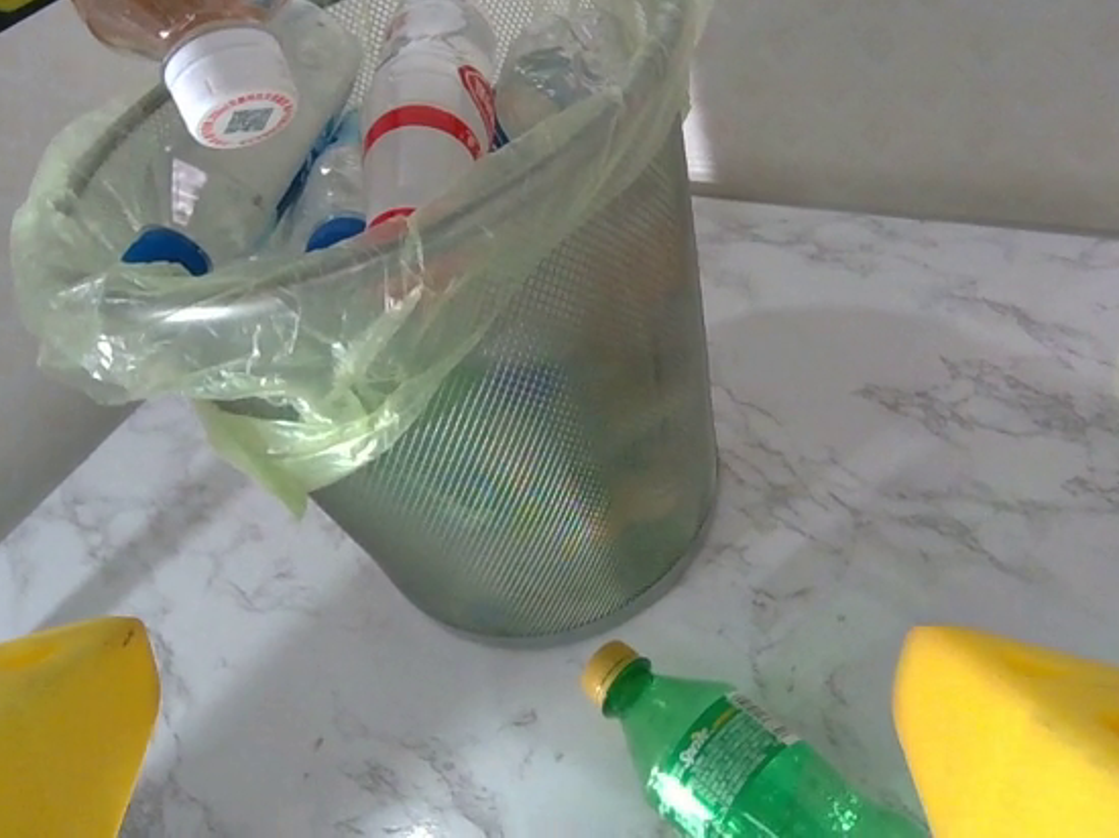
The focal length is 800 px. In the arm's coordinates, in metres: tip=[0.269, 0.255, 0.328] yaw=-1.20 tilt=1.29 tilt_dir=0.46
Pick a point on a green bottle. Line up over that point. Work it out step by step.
Green bottle: pixel (721, 771)
Spot straight below the gripper: below the image
Offset right in the image: about 0.003 m
Offset up in the image: about 0.077 m
Image right, in the arm's axes = (cos(yaw), sin(yaw)) = (cos(-1.20), sin(-1.20)) = (0.362, -0.932)
Image up, in the arm's axes = (-sin(yaw), cos(yaw)) = (0.932, 0.362)
Move = offset right * image right + offset up * image up = 0.003 * (0.362, -0.932) + 0.077 * (0.932, 0.362) = (0.073, 0.025) m
New position = tip + move = (0.269, 0.255) + (0.073, 0.025) = (0.342, 0.280) m
Distance to move = sqrt(0.073^2 + 0.025^2) = 0.077 m
Lined up before moving (within 0.02 m)? 0.077 >= 0.02, so no
